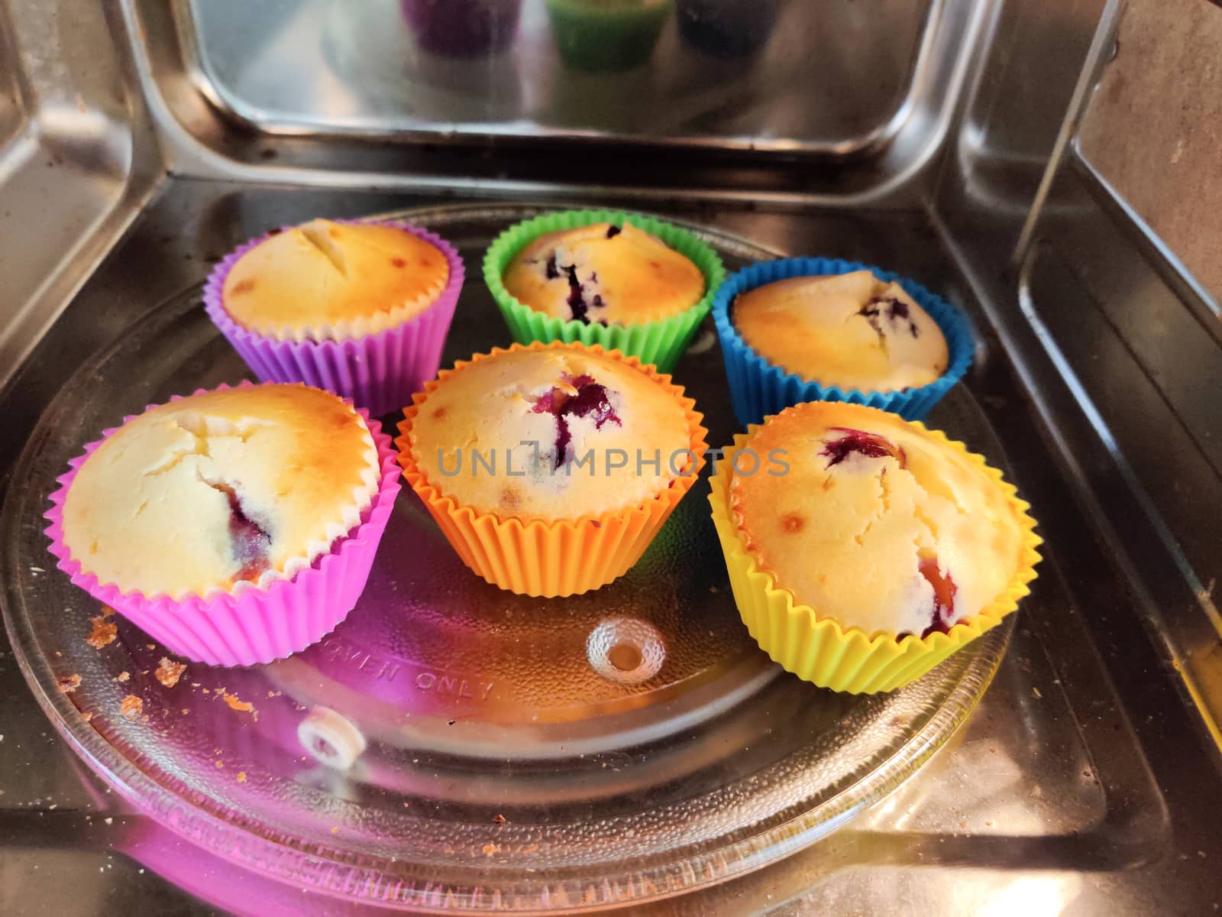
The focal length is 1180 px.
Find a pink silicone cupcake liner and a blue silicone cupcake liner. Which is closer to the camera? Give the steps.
Pink silicone cupcake liner: pixel (248, 608), depth ≈ 24.4 cm
Blue silicone cupcake liner: pixel (788, 388), depth ≈ 30.3 cm
Depths: 24.4 < 30.3
Closer: pink silicone cupcake liner
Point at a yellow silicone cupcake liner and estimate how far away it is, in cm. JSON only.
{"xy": [826, 636], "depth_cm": 24.6}
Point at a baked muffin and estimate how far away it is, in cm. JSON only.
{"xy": [867, 543], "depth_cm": 25.0}
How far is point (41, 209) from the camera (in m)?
0.341
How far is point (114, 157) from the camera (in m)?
0.370
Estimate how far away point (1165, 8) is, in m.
0.280
